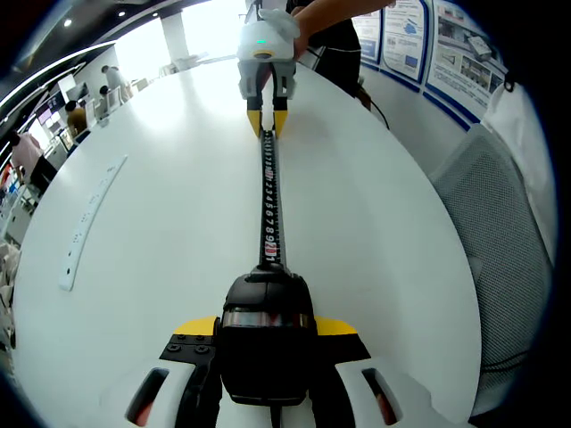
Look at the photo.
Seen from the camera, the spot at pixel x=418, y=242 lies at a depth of 176 mm.
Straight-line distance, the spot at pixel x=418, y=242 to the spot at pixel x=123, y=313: 346 mm.
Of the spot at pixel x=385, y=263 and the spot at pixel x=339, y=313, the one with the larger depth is the spot at pixel x=385, y=263.
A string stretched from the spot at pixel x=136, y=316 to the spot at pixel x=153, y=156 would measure 281 mm.
